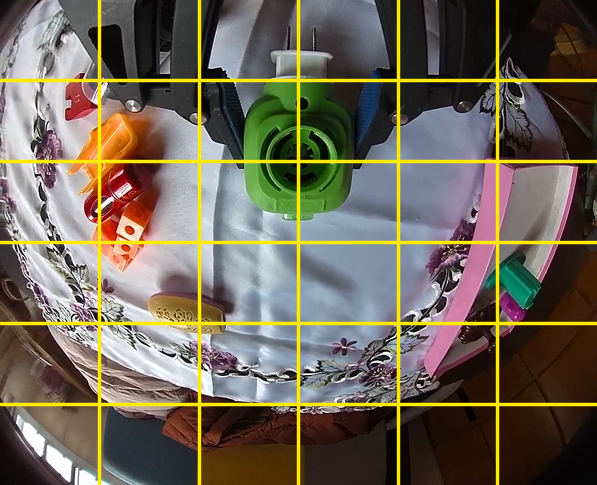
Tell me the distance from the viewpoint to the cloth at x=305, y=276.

Approx. 17.0 centimeters

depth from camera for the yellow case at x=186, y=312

Approx. 15.9 centimeters

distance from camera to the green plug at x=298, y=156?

Approx. 9.4 centimeters

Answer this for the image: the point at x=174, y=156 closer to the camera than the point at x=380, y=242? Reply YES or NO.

YES

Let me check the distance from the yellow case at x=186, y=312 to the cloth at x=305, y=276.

Approx. 10.2 centimeters

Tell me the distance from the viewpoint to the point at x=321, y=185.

Approx. 9.1 centimeters

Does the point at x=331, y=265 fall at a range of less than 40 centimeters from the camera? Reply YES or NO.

YES

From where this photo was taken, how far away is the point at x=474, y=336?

Approx. 18.9 centimeters

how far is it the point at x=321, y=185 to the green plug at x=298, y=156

Approx. 1.6 centimeters

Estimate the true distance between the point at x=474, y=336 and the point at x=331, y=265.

Approx. 21.2 centimeters

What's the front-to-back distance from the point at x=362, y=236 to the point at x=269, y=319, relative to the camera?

Approx. 3.6 centimeters

